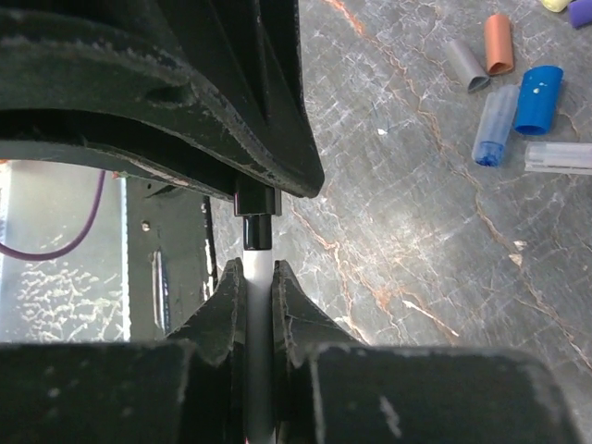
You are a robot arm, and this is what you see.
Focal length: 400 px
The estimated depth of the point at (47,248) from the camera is 51 cm.
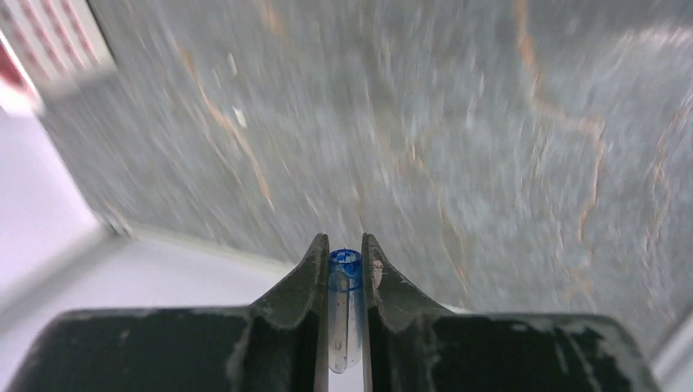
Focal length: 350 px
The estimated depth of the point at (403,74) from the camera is 25 cm.
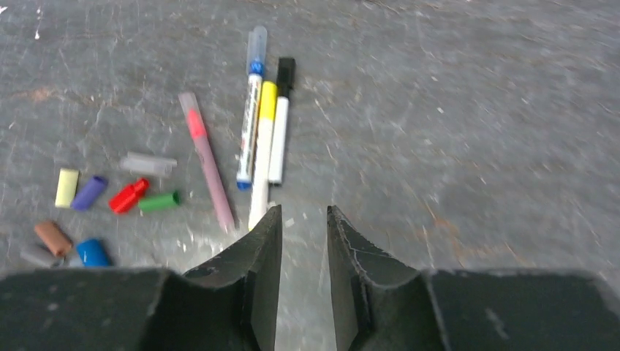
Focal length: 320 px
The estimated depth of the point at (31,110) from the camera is 28 cm.
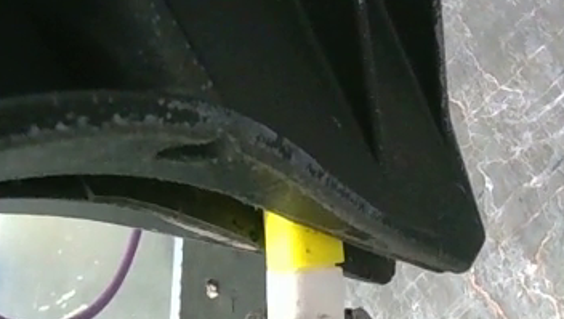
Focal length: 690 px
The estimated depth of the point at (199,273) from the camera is 42 cm.
